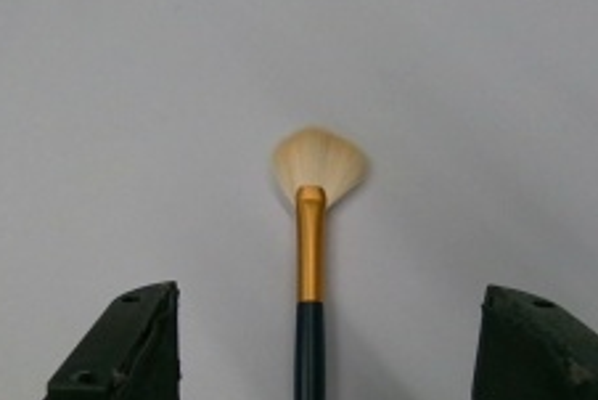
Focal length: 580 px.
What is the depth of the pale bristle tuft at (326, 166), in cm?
18.0
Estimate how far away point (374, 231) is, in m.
0.167
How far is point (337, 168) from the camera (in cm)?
17.2
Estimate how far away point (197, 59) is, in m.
0.198
